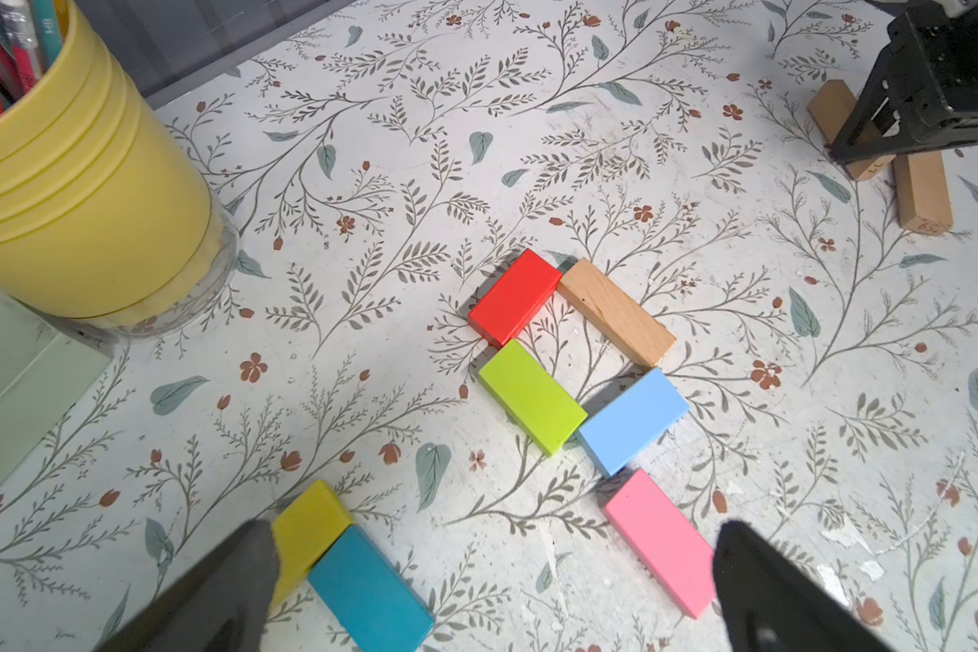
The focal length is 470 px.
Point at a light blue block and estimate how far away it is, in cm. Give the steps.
Pixel: (634, 419)
Opposite edges: (591, 456), (674, 386)
Size in pixels = sqrt((674 - 591)**2 + (456 - 386)**2) = 109 px
Actual size ~ 6.2 cm
Distance from the camera = focal length * actual size / size in pixels = 470 * 6.2 / 109 = 26.7 cm
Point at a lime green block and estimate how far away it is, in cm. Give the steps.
Pixel: (532, 396)
Opposite edges: (493, 357), (570, 437)
Size in pixels = sqrt((570 - 493)**2 + (437 - 357)**2) = 111 px
Actual size ~ 6.0 cm
Distance from the camera = focal length * actual size / size in pixels = 470 * 6.0 / 111 = 25.4 cm
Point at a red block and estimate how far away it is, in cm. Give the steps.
Pixel: (516, 295)
Opposite edges: (482, 336), (548, 261)
Size in pixels = sqrt((548 - 482)**2 + (336 - 261)**2) = 100 px
Actual size ~ 6.3 cm
Distance from the camera = focal length * actual size / size in pixels = 470 * 6.3 / 100 = 29.6 cm
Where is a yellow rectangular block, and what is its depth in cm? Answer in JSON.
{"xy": [309, 530], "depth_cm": 23.7}
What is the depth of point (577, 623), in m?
0.232
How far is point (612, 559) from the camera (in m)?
0.244
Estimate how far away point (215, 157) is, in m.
0.359
